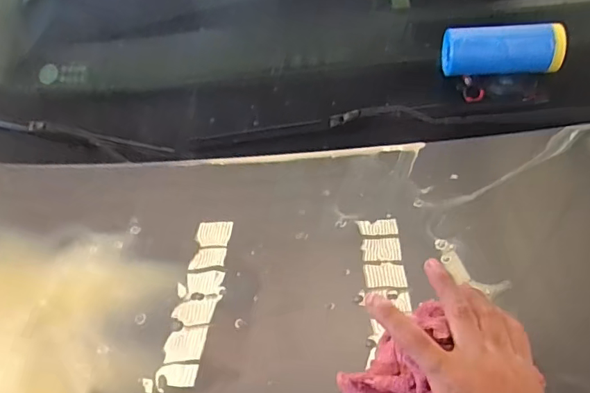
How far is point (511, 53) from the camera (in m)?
0.714
